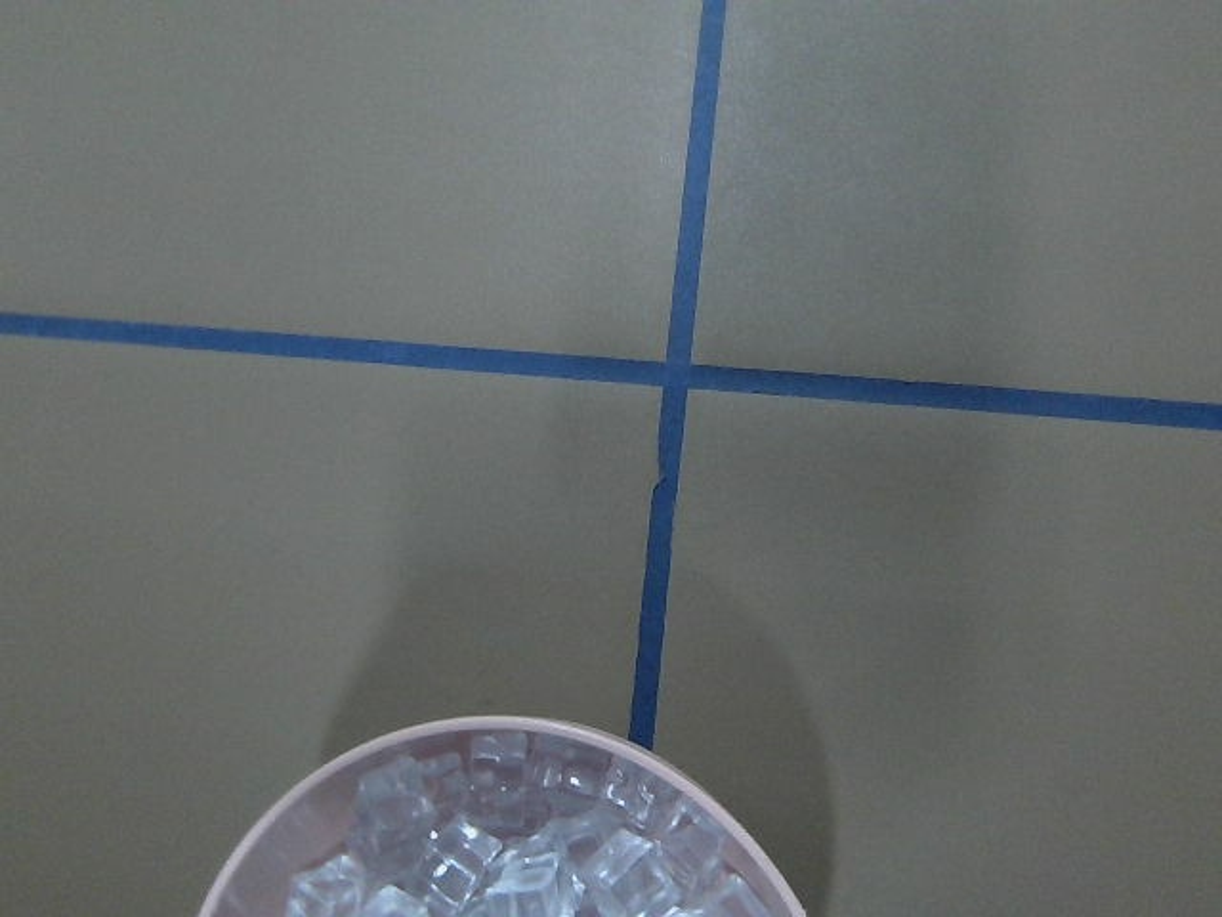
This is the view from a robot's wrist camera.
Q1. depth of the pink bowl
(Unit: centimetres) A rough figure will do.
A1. 29

